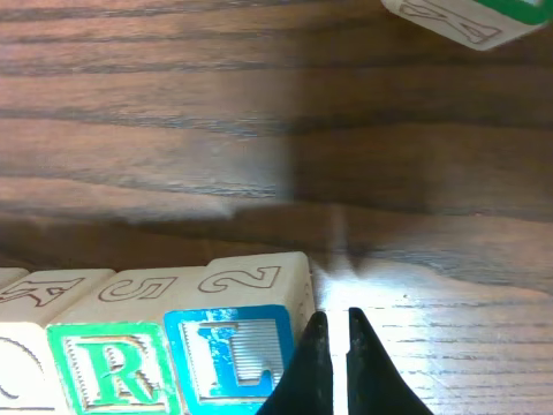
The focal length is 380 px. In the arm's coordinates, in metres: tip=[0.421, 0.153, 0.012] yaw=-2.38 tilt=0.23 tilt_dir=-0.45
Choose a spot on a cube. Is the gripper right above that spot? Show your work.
Cube: at (14, 386)
Where the gripper would land: (332, 306)
Gap right in the image ≈ -0.080 m
Gap up in the image ≈ -0.012 m
Image right, in the arm's axes = (cos(yaw), sin(yaw)) = (cos(-2.38), sin(-2.38)) = (-0.724, -0.690)
Image up, in the arm's axes = (-sin(yaw), cos(yaw)) = (0.690, -0.724)
Move = gap right · image right + gap up · image up = -0.080 · (-0.724, -0.690) + (-0.012) · (0.690, -0.724) = (0.050, 0.064) m
Goal = tip + move = (0.421, 0.153) + (0.050, 0.064) = (0.471, 0.217) m
Distance to move = √(0.050² + 0.064²) = 0.081 m
Lined up (within 0.02 m)? 0.081 ≥ 0.02, so no
